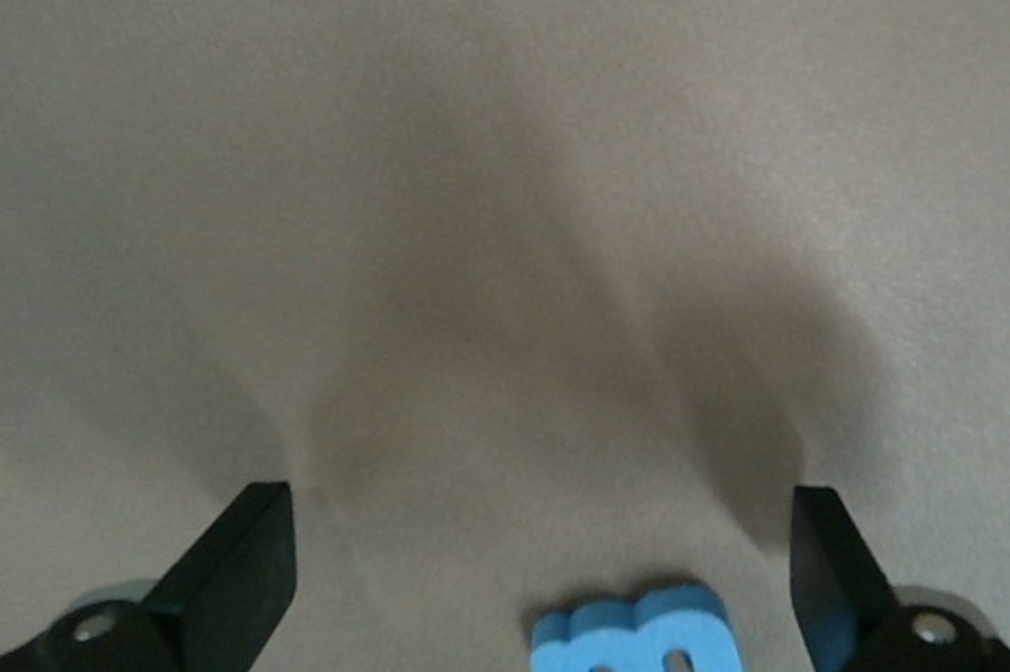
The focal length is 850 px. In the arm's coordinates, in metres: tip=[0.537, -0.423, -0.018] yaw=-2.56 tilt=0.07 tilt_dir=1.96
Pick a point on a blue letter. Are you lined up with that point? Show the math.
Blue letter: pixel (624, 640)
Where the gripper would land: (542, 534)
Gap right in the picture ~ 0.016 m
Gap up in the picture ~ -0.009 m
Picture right, in the arm's axes = (cos(yaw), sin(yaw)) = (cos(-2.56), sin(-2.56)) = (-0.836, -0.549)
Picture up, in the arm's axes = (-sin(yaw), cos(yaw)) = (0.549, -0.836)
Move = gap right * picture right + gap up * picture up = 0.016 * (-0.836, -0.549) + (-0.009) * (0.549, -0.836) = (-0.018, -0.001) m
Target = tip + move = (0.537, -0.423) + (-0.018, -0.001) = (0.519, -0.424) m
Length of the move = sqrt((-0.018)**2 + (-0.001)**2) = 0.018 m
Lined up (within 0.02 m)? 0.018 < 0.02, so yes
